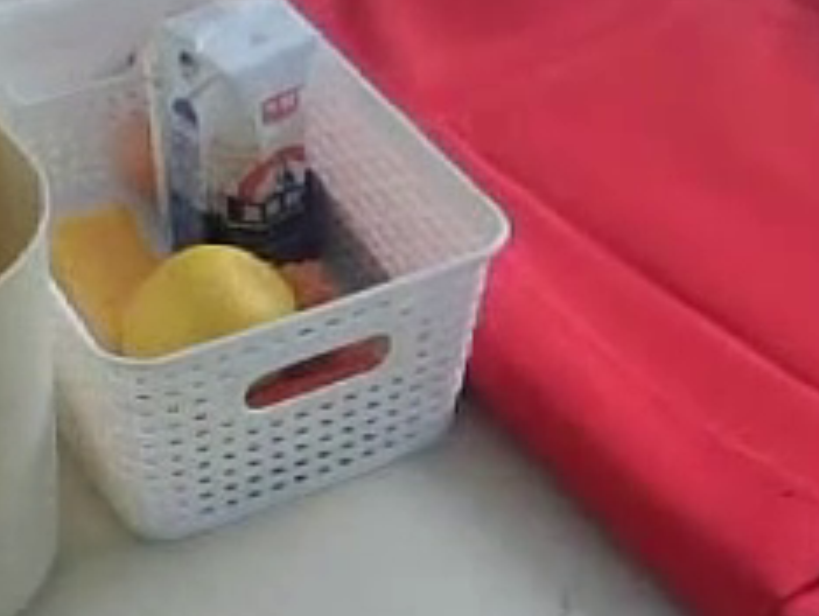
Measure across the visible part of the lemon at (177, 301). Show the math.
Physical size: about 5.4 cm
Edge pixels: (124, 319), (274, 271)
Size in pixels = sqrt((274 - 124)^2 + (319 - 271)^2) = 157 px
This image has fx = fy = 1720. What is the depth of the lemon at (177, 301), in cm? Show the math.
Distance = focal length * physical size / size in pixels = 1720 * 5.4 / 157 = 59.2 cm
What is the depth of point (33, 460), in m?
0.512
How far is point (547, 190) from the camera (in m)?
0.712
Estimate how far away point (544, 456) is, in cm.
59.8
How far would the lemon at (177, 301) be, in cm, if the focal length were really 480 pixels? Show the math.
Distance = focal length * physical size / size in pixels = 480 * 5.4 / 157 = 16.5 cm
